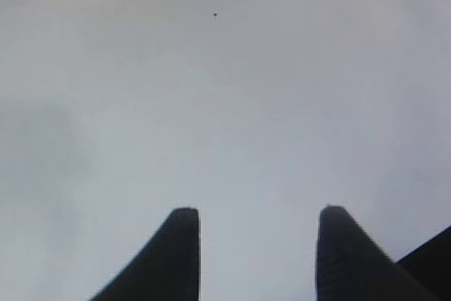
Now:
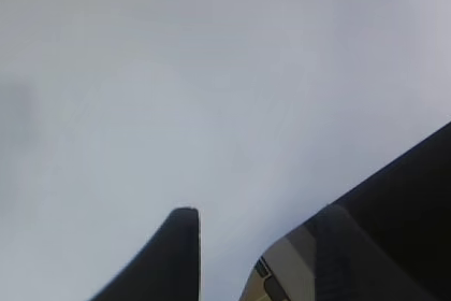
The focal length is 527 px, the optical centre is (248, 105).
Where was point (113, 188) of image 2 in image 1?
hidden
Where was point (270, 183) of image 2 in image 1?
hidden
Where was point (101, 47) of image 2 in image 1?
[181, 99]
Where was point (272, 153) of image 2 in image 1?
[345, 202]
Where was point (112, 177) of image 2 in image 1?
hidden
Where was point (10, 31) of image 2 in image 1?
[99, 85]
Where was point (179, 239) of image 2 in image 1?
on the gripper
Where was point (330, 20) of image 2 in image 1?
[402, 70]
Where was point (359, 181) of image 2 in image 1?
[435, 233]
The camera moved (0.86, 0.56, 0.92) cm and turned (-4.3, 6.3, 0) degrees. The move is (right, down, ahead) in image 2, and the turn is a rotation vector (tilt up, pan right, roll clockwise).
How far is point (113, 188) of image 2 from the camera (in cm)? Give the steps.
Same point in image 1: hidden, so can't triangulate
Depth ≈ 32.6 cm
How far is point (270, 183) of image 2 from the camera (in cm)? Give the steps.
Same point in image 1: hidden, so can't triangulate
Depth ≈ 33.7 cm
